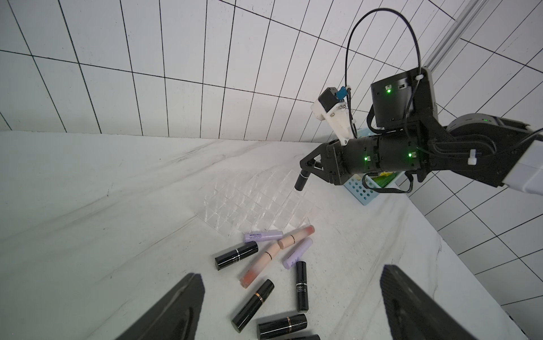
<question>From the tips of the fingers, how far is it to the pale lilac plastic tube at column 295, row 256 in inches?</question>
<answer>11.9 in</answer>
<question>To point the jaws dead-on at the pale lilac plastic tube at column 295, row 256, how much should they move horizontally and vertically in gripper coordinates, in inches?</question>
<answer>1.1 in right / 8.8 in down</answer>
